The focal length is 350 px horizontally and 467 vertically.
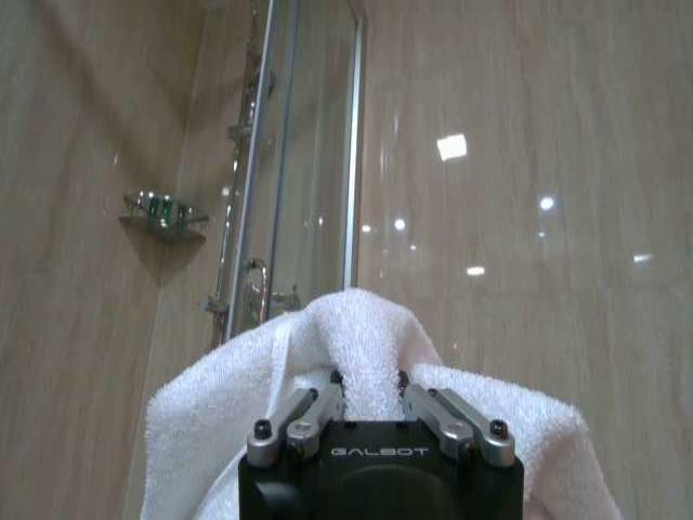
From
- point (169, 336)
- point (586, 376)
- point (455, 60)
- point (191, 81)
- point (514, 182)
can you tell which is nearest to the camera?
point (586, 376)

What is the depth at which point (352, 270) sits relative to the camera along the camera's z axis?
1.156m

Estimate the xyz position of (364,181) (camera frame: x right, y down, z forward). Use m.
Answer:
(0.056, -0.209, 1.264)

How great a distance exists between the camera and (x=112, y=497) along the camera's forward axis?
1.300 m

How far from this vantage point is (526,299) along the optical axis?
3.193 ft

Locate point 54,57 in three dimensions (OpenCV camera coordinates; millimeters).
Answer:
(-1025, -522, 1227)

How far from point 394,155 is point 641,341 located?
2.639ft

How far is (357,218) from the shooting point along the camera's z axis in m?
1.223

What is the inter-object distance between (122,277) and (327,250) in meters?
0.836

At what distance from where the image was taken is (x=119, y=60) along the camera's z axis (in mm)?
1428

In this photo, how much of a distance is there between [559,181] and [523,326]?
33.8cm

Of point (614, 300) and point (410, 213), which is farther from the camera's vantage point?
point (410, 213)

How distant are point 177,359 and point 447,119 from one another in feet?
4.060

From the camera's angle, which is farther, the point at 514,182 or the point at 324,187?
the point at 324,187

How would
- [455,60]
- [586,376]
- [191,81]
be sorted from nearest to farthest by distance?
[586,376]
[455,60]
[191,81]

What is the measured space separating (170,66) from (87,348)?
3.285 ft

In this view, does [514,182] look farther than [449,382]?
Yes

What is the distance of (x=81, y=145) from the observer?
1.278 metres

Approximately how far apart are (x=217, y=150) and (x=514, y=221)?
1.250m

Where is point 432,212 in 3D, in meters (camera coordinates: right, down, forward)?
(0.272, -0.113, 1.141)

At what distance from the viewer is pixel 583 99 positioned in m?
1.040

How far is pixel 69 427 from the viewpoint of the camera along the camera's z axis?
3.906 feet

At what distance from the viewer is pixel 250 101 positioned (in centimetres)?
154.5
